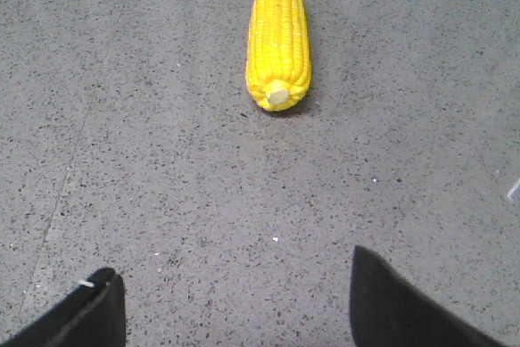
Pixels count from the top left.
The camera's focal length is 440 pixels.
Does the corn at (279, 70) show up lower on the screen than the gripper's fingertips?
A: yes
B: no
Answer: B
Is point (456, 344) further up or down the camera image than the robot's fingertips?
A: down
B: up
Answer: A
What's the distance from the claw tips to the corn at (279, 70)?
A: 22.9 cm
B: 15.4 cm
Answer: A
